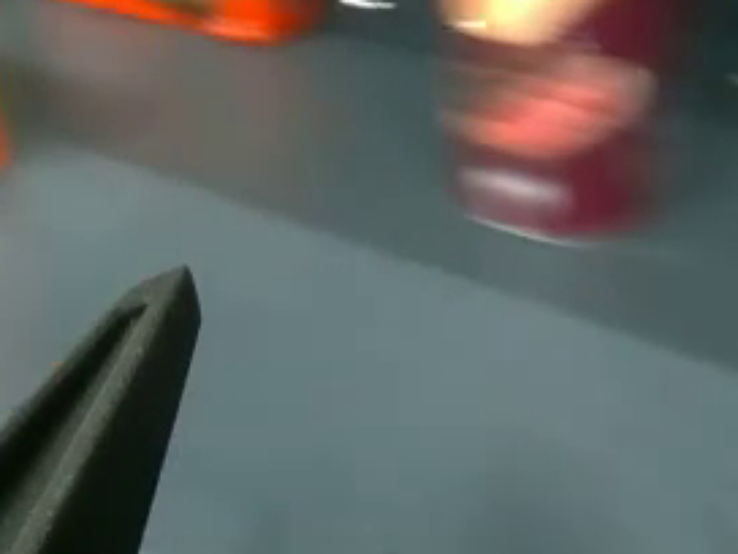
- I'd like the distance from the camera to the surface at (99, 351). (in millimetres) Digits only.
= 107
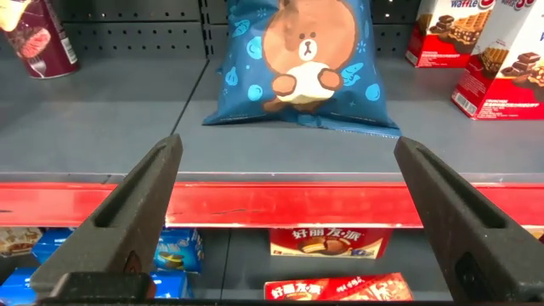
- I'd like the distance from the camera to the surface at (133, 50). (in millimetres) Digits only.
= 457
